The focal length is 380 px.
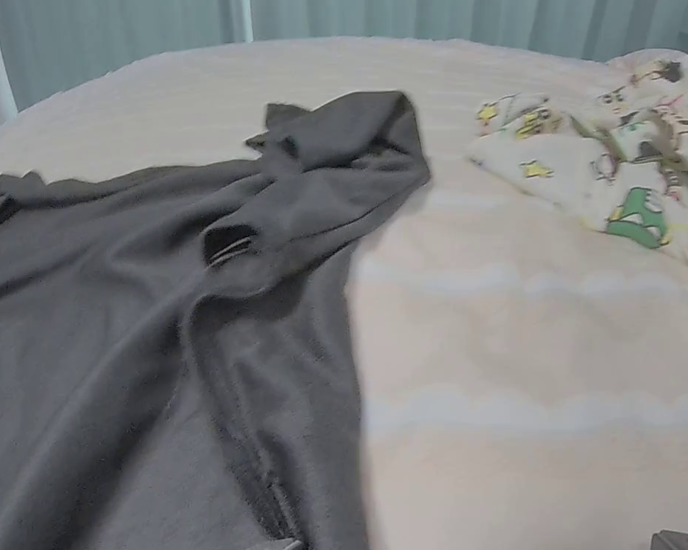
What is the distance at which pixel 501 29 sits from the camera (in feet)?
4.034

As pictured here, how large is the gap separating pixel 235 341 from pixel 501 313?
112mm

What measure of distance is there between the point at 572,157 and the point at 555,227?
0.075 m

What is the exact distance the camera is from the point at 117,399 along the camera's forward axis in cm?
13.5

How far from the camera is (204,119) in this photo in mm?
450

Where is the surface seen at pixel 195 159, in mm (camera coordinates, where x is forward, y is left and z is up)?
(345, 131, 101)

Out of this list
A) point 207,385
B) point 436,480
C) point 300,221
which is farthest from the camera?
point 300,221

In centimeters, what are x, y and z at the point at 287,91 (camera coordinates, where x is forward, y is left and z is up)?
(51.5, 8.2, 24.1)

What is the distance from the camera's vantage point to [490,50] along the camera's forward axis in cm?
84.8

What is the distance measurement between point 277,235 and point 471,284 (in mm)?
90

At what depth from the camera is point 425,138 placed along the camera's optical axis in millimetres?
331

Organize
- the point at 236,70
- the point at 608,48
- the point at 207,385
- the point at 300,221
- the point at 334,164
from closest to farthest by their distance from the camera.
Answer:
1. the point at 207,385
2. the point at 300,221
3. the point at 334,164
4. the point at 236,70
5. the point at 608,48

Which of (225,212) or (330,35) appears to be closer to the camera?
(225,212)

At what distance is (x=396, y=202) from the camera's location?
21.8 cm

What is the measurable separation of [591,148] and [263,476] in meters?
0.290

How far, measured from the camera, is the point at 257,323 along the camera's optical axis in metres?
0.160

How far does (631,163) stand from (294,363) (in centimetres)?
25.3

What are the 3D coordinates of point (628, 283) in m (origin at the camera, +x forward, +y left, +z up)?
(0.165, -0.146, 0.001)

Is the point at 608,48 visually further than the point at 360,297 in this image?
Yes

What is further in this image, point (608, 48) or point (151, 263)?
point (608, 48)

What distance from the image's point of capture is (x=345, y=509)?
101 mm

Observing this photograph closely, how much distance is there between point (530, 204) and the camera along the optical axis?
0.757ft

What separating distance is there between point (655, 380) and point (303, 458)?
0.460 feet
